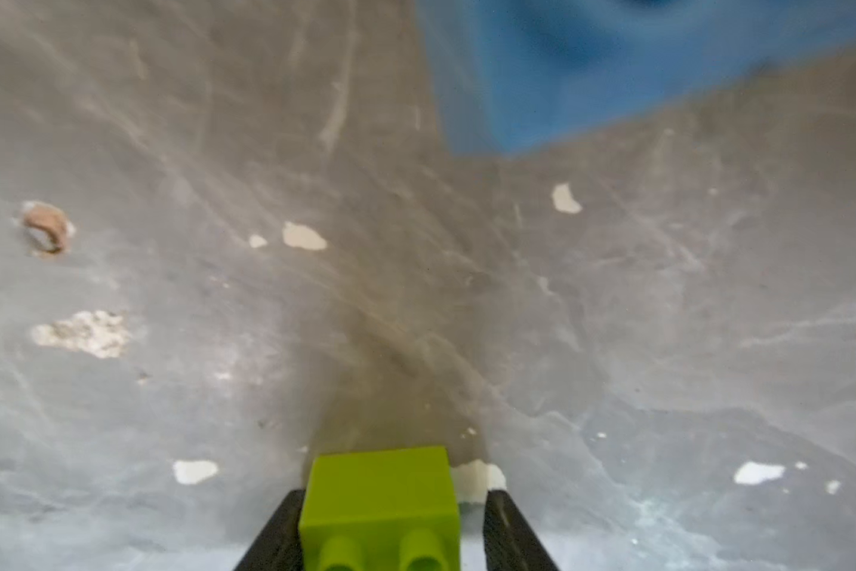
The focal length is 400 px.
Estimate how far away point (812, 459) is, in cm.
10.2
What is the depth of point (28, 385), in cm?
8.9
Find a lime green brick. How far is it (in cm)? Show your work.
Location: (379, 528)
Edges: (302, 545), (459, 542)
Span in pixels = √((459 - 302)² + (545 - 542)²) = 157 px
Physical span ≈ 3.1 cm
Depth = focal length × physical span / span in pixels = 400 × 3.1 / 157 = 7.9 cm
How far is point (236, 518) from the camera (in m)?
0.100
